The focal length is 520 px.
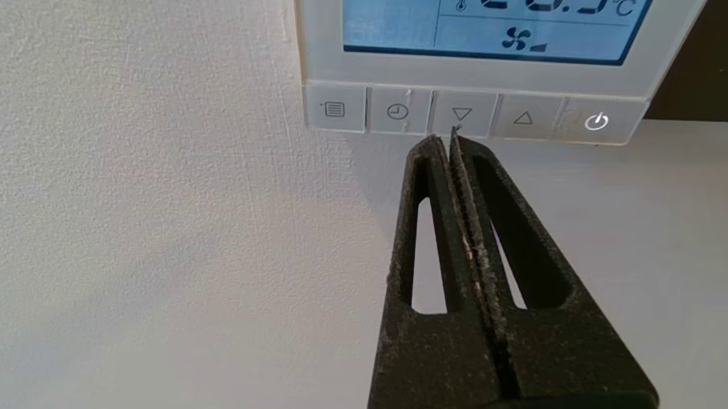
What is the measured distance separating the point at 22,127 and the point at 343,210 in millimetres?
106

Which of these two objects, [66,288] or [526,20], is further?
[66,288]

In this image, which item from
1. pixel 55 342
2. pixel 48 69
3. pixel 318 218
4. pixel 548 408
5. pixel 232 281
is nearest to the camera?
pixel 548 408

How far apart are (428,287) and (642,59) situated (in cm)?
12.6

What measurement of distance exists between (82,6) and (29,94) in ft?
0.128

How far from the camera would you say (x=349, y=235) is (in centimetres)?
19.7

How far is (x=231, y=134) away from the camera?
161 millimetres

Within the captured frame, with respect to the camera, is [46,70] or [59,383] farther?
[59,383]

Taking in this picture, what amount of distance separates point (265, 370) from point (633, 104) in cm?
22.6

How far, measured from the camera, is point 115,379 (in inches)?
11.41

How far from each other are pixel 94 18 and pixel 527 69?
4.33 inches

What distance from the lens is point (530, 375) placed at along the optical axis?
74 mm

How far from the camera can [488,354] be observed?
8.0cm

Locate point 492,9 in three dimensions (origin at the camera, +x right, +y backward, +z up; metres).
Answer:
(0.028, -0.108, 0.042)

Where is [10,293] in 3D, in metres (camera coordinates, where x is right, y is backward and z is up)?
(-0.155, -0.230, -0.039)

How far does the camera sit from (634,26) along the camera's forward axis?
109mm

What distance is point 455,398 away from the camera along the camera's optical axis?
0.074m

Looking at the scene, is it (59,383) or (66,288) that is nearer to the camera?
(66,288)

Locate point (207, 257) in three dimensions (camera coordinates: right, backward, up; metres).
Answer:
(-0.063, -0.211, -0.021)

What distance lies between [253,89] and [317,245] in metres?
0.075

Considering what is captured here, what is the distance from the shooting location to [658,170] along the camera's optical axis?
6.53 inches

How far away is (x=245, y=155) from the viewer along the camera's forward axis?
16.7 cm

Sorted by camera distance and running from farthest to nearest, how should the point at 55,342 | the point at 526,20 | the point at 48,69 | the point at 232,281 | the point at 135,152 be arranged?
the point at 55,342
the point at 232,281
the point at 135,152
the point at 48,69
the point at 526,20
